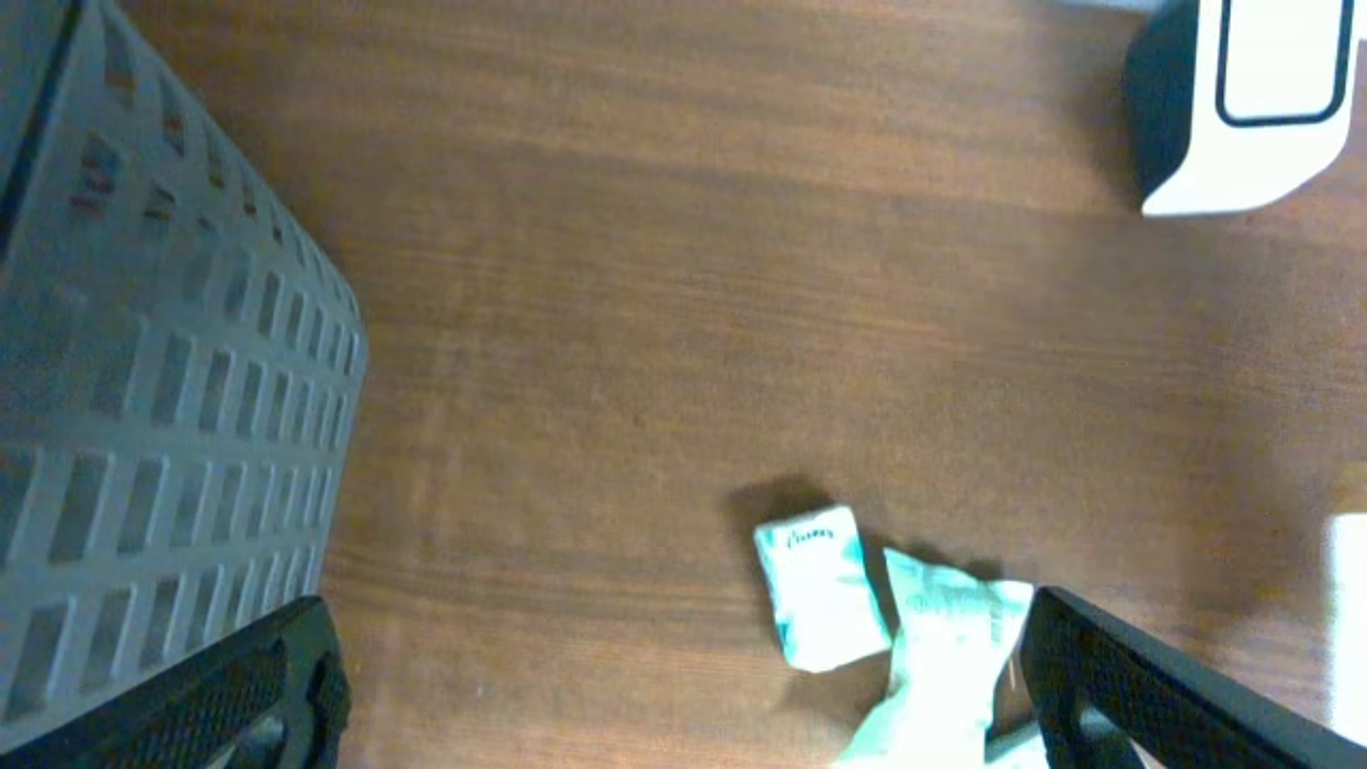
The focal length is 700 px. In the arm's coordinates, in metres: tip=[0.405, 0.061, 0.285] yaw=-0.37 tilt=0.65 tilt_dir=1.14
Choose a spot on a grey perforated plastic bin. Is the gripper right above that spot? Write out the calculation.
Grey perforated plastic bin: at (182, 338)
Where the gripper would land: (661, 548)
Error right in the picture ≈ -0.151 m
Error up in the picture ≈ 0.069 m
Picture right, in the arm's axes = (cos(yaw), sin(yaw)) = (cos(-0.37), sin(-0.37)) = (0.932, -0.362)
Picture up, in the arm's axes = (-sin(yaw), cos(yaw)) = (0.362, 0.932)
Move = error right · picture right + error up · picture up = -0.151 · (0.932, -0.362) + 0.069 · (0.362, 0.932) = (-0.116, 0.119) m
Target = tip + move = (0.405, 0.061) + (-0.116, 0.119) = (0.289, 0.180) m
Length of the move = √((-0.116)² + 0.119²) = 0.166 m
Lined up (within 0.02 m)? 0.166 ≥ 0.02, so no
